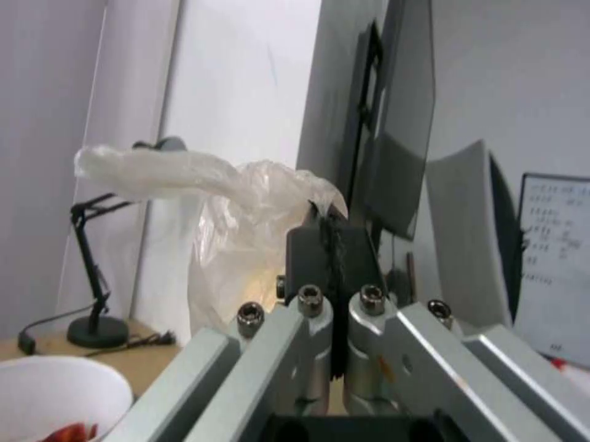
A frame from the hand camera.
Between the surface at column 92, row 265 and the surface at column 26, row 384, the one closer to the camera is the surface at column 26, row 384.
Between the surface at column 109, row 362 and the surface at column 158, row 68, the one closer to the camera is the surface at column 109, row 362.
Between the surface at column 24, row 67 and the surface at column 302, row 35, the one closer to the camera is the surface at column 302, row 35.
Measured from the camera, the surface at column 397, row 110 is 83.2 centimetres away.
